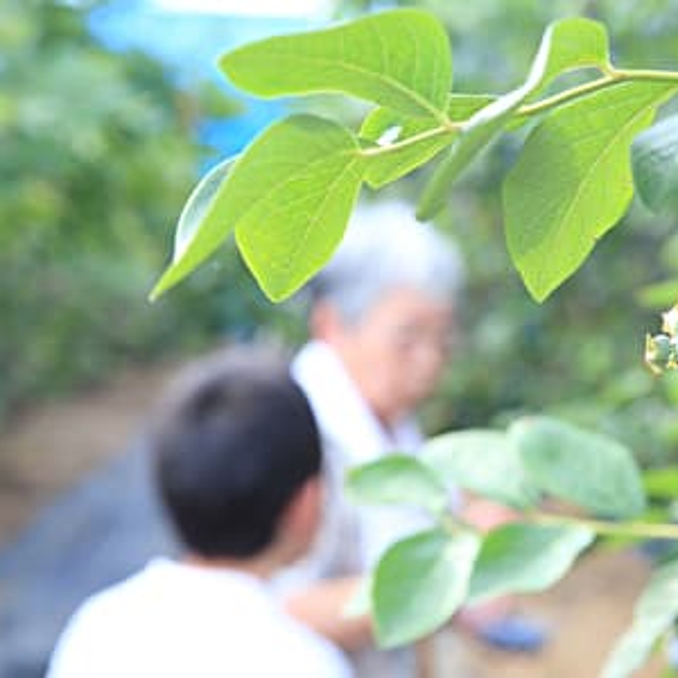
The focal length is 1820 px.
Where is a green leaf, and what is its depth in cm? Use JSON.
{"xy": [353, 62], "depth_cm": 41.1}
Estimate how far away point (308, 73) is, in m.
0.407
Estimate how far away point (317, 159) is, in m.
0.412
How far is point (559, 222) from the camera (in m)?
0.439
